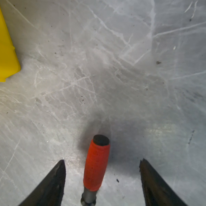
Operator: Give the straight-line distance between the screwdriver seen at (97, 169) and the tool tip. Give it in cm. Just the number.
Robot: 0.5
